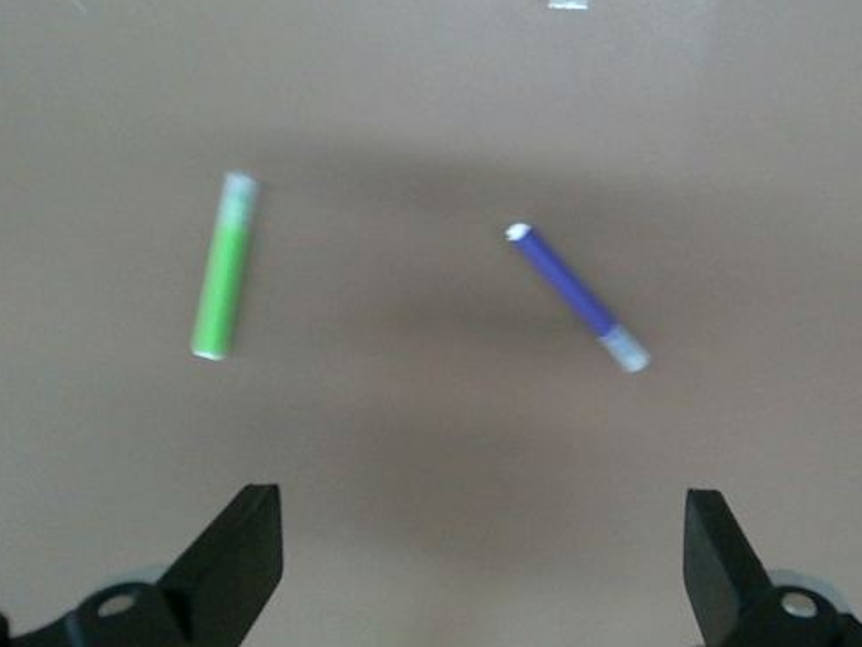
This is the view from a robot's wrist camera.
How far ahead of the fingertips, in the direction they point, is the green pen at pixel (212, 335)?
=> 30.0 centimeters.
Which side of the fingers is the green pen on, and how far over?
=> Left 20.7 centimeters.
